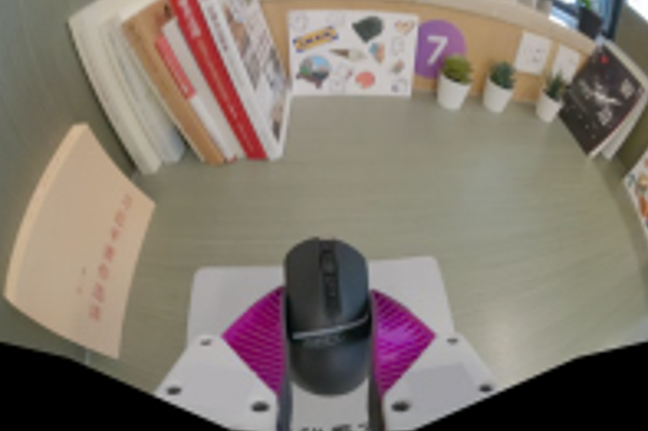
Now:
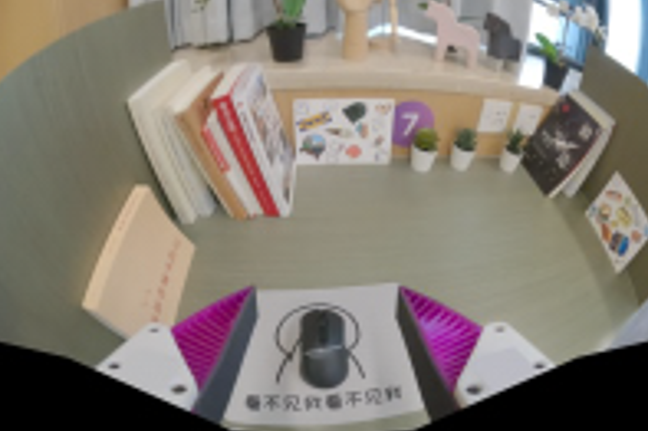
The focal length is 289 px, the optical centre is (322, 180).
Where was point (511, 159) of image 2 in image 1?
[550, 106]
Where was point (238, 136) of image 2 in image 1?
[204, 44]
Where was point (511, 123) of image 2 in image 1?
[550, 64]
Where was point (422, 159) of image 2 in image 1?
[452, 92]
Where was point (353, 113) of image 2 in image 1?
[366, 30]
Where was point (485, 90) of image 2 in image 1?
[523, 21]
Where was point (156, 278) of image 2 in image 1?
[96, 250]
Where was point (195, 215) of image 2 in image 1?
[159, 162]
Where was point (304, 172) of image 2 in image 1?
[301, 104]
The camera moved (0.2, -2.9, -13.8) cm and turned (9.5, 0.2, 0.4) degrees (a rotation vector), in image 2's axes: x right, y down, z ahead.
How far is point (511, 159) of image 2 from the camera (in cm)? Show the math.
In image 1: (550, 106)
Lens distortion: too large to triangulate
Estimated depth ≈ 59.0 cm
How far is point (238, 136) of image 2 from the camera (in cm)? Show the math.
In image 1: (204, 44)
Lens distortion: too large to triangulate
Estimated depth ≈ 41.1 cm
